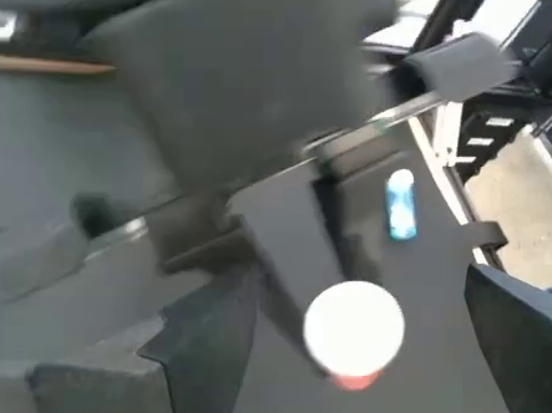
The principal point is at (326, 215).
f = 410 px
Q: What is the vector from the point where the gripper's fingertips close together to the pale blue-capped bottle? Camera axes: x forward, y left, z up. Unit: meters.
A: (0.265, -0.060, 0.015)
